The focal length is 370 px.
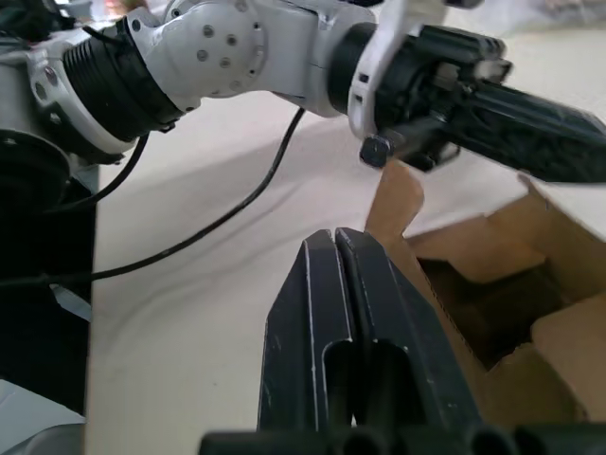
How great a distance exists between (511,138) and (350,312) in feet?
0.379

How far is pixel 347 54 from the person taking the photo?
0.173 meters

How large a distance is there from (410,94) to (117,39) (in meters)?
0.143

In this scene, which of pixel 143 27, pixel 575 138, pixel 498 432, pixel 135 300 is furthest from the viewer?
pixel 135 300

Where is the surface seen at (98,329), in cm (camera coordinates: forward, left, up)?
(24.4, 13.7, -6.9)

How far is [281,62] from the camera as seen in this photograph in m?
0.189

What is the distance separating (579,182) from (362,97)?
0.089m

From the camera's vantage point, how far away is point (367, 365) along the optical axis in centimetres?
6.1

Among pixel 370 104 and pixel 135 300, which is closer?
pixel 370 104

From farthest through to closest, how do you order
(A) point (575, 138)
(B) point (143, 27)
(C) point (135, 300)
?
(C) point (135, 300)
(B) point (143, 27)
(A) point (575, 138)

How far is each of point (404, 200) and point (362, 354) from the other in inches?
2.59

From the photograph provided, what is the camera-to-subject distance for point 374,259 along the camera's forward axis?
0.245 feet

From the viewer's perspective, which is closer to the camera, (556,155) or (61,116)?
(556,155)

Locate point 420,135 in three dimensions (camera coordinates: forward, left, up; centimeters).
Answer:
(15.0, -4.7, 3.7)

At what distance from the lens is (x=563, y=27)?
16.73 inches

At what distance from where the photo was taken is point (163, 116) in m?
0.202

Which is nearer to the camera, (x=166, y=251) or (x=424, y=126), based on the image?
(x=424, y=126)

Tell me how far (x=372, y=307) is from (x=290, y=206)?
0.770 feet

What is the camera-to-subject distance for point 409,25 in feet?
0.496

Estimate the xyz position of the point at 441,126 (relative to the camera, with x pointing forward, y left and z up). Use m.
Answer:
(0.159, -0.059, 0.043)

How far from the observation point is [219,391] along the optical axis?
0.201 metres

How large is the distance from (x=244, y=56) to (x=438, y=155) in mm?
107

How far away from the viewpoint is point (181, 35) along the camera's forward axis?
0.174 meters
